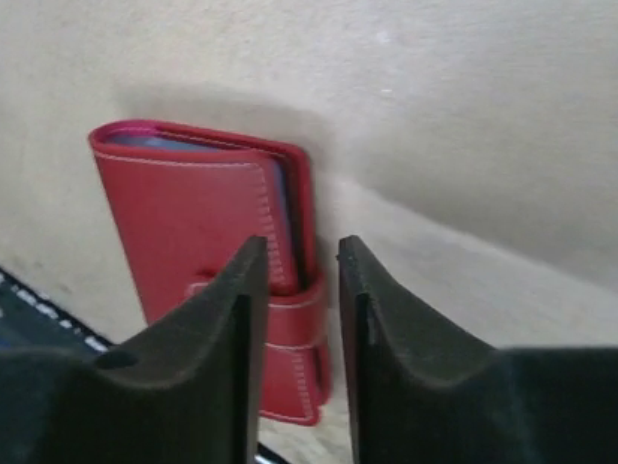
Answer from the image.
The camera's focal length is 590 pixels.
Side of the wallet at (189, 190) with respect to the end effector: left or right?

Hmm, left.

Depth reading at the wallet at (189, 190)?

That's 17.1cm.

